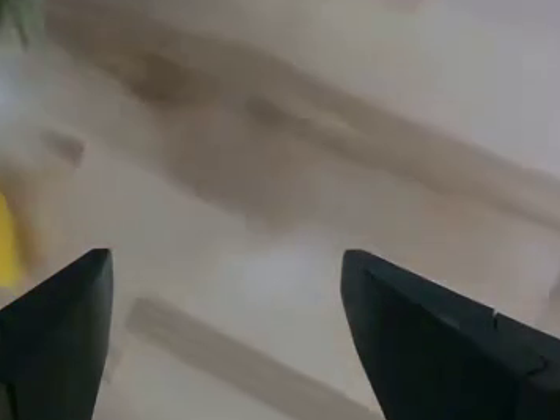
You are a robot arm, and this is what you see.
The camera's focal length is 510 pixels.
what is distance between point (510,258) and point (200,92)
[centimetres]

Around 12.2cm.

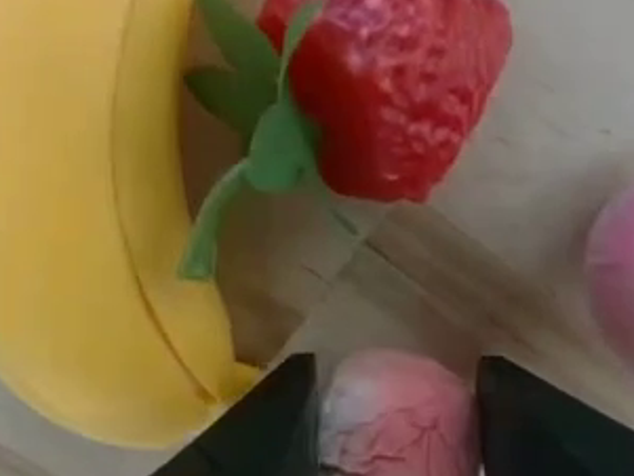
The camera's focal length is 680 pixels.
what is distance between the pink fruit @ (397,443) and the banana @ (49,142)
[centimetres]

Around 5.9cm.

